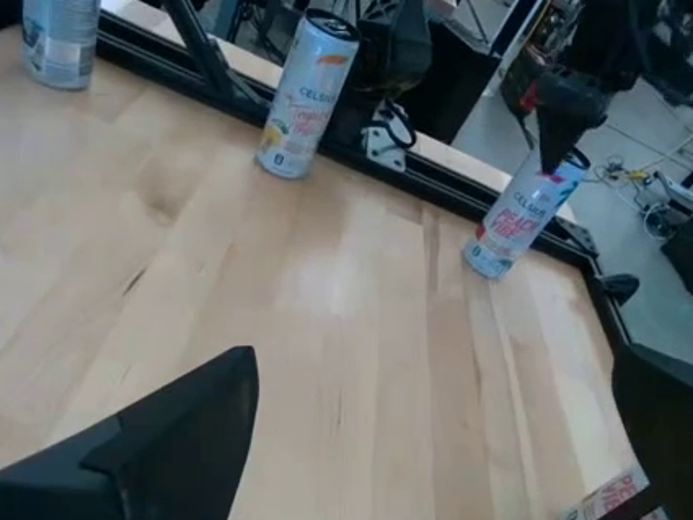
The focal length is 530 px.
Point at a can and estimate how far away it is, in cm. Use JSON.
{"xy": [323, 51], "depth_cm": 46.8}
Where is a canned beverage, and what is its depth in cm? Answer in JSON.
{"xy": [59, 20], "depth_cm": 45.0}
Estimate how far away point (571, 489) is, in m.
0.427
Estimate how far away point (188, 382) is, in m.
0.088
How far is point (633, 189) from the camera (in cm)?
396.1
